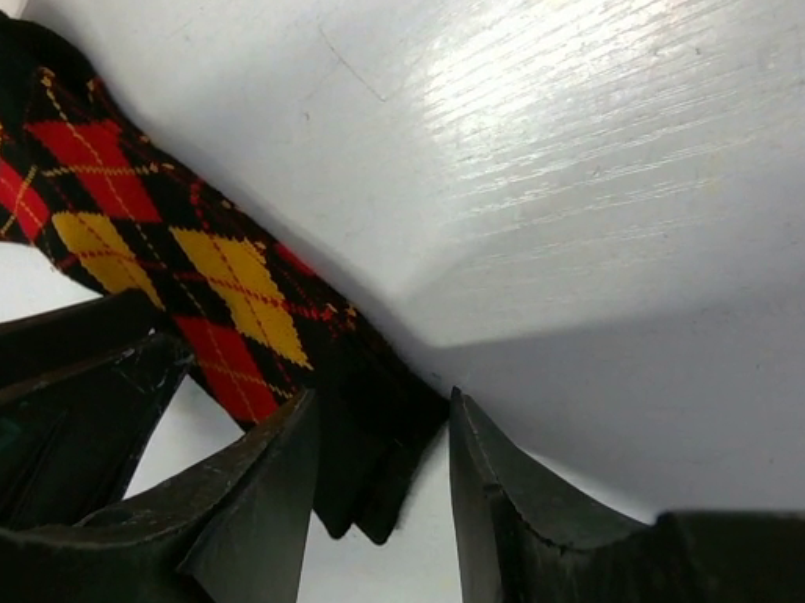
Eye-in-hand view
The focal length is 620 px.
- How far must the end effector move forward until its tips are level with the sock, in cm?
- Roughly 10.6cm
- gripper to the sock: go left or go right?
- Left
